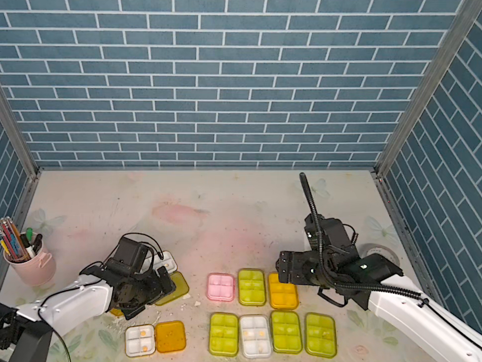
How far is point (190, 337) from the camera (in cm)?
88.1
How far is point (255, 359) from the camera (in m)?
0.848
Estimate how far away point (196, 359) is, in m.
0.849
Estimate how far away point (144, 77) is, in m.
1.007
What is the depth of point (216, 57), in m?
0.967
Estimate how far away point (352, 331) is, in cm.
89.0
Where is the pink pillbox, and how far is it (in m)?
(219, 287), 0.949 m
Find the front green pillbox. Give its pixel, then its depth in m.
(224, 326), 0.882 m
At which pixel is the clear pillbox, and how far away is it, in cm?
(254, 330), 88.0 cm
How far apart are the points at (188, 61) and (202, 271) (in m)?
0.562
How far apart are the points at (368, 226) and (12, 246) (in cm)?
98.7
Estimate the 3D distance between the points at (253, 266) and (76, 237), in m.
0.515
